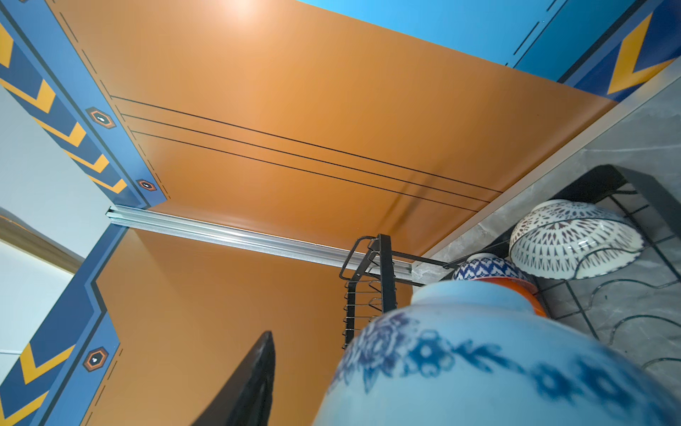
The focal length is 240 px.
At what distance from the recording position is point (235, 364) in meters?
0.611

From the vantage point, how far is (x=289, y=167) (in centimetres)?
50.8

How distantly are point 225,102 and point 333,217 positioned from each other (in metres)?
0.356

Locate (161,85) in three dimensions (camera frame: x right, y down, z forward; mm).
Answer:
(-277, -184, 388)

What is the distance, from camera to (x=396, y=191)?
0.533 m

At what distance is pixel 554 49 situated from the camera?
0.290 metres

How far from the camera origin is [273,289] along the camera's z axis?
72.1 centimetres

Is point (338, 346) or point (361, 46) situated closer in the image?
point (361, 46)

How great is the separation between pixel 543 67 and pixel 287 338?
0.739 meters

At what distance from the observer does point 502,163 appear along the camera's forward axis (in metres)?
0.437

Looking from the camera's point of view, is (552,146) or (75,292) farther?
(75,292)

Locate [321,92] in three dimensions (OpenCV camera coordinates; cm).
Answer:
(-1.7, -16.4, 36.8)

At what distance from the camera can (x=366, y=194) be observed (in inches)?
21.76

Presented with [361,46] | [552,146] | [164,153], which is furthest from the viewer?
[164,153]

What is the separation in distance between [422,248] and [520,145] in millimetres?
389

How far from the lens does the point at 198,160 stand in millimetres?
523

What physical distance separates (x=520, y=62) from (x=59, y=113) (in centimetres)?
77.7
